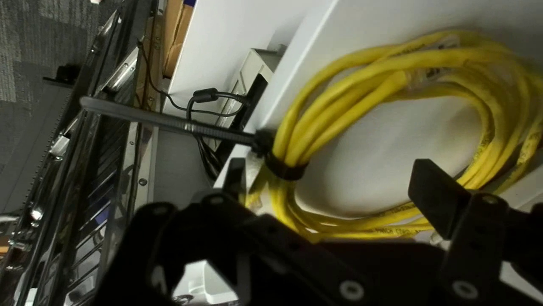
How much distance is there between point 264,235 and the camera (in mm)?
88

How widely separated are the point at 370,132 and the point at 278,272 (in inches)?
4.42

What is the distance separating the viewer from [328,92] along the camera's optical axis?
0.456 ft

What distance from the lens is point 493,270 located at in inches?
2.94

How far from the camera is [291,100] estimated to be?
0.147m

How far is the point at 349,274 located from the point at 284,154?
3.47 inches

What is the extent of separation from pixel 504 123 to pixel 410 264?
126mm

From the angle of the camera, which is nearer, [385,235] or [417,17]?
[417,17]

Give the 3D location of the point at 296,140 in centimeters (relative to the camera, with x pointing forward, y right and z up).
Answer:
(15.0, 1.2, 0.7)

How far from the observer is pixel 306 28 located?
0.137 meters

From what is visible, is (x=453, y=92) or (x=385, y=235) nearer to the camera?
(x=453, y=92)

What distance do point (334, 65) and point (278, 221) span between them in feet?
0.257

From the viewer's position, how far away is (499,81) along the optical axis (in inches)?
6.18

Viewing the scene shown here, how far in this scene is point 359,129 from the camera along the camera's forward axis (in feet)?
0.550

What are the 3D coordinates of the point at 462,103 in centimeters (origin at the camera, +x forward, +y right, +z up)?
(17.1, 10.4, 2.8)

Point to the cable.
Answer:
(303,131)

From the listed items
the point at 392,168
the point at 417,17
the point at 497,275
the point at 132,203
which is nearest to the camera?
the point at 497,275

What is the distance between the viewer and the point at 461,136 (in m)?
0.187
